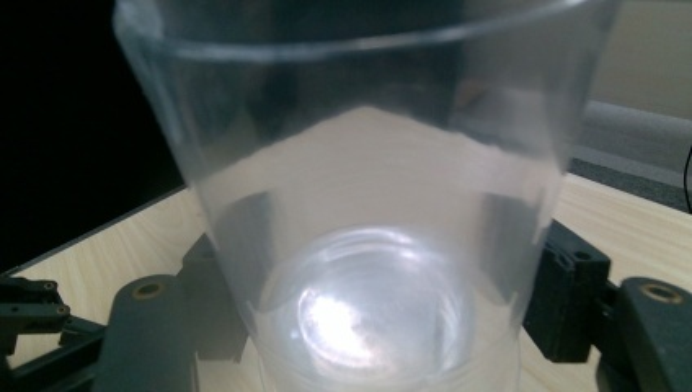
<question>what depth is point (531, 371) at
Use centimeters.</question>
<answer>It's roughly 23.4 centimeters from the lens.</answer>
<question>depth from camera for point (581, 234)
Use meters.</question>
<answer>Roughly 0.319 meters.</answer>
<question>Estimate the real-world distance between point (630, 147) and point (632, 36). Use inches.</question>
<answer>Approximately 16.2 inches.</answer>
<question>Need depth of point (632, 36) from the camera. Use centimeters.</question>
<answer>It's 117.1 centimeters away.</answer>
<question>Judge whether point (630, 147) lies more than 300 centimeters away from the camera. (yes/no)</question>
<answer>No</answer>
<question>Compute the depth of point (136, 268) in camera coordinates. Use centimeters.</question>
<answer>Point (136, 268) sits about 36.4 centimeters away.</answer>
